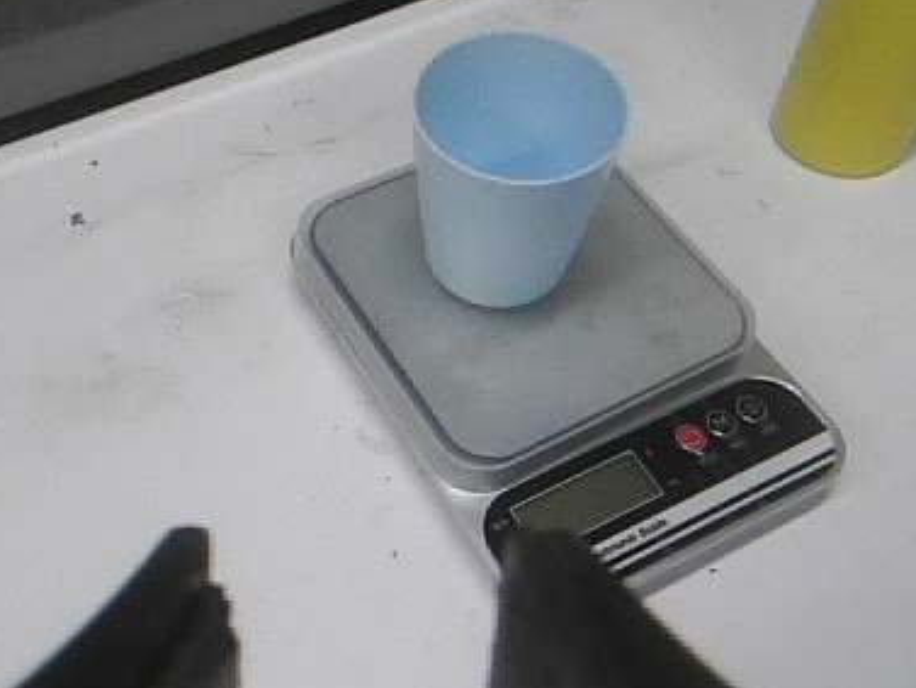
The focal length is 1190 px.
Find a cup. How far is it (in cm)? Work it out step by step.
Location: (523, 115)
Edge pixels: (519, 32), (519, 305)
Apparent size = 305 - 32 = 273 px
Physical size ≈ 9.9 cm
Distance = focal length · physical size / apparent size = 1190 · 9.9 / 273 = 43.2 cm
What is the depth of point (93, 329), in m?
0.50
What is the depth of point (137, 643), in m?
0.09
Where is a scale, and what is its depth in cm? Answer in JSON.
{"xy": [613, 412], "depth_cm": 43.7}
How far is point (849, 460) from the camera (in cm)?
46.6
